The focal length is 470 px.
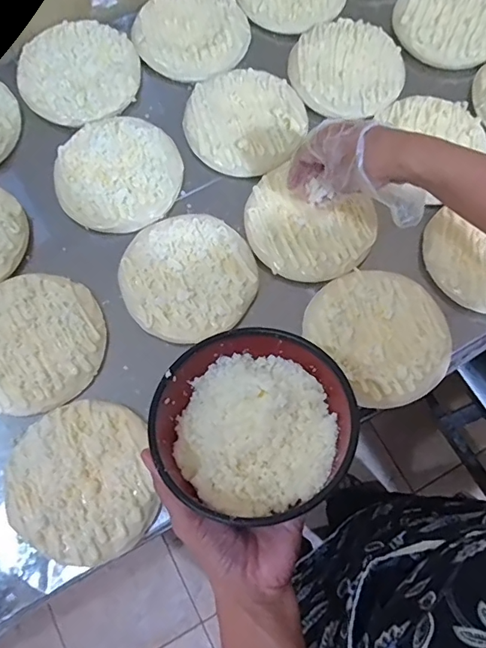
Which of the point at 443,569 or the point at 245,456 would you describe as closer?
the point at 443,569

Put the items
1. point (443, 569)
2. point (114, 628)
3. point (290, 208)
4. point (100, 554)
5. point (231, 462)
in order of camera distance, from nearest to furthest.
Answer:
point (443, 569)
point (231, 462)
point (100, 554)
point (290, 208)
point (114, 628)

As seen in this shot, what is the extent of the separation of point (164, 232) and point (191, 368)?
0.712 feet

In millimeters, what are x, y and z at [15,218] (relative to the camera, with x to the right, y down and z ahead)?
(-255, -118, 528)

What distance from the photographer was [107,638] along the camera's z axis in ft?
3.55

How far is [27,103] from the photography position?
581 mm

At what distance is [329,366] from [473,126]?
0.40 m

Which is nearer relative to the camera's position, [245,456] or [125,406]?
[245,456]

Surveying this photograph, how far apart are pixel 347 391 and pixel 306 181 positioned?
27.1cm

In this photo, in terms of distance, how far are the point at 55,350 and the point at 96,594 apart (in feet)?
2.91

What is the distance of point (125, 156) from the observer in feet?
1.80

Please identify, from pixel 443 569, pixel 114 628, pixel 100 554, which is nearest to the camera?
pixel 443 569

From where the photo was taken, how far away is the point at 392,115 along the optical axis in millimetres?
577

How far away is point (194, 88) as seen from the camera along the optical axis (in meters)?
0.59

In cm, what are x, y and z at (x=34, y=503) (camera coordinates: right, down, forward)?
(-19.1, 16.5, 43.2)

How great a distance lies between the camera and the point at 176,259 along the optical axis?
1.695 feet

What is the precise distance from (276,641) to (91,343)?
1.036ft

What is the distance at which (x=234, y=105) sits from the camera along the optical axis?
58.1 cm

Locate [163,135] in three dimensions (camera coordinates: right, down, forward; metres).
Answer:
(-0.095, -0.225, 0.560)

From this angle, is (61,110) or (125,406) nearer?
(125,406)

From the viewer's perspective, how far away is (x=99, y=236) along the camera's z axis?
54.5 cm

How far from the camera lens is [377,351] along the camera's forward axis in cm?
47.9

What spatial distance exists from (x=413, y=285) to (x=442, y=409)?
1.759ft
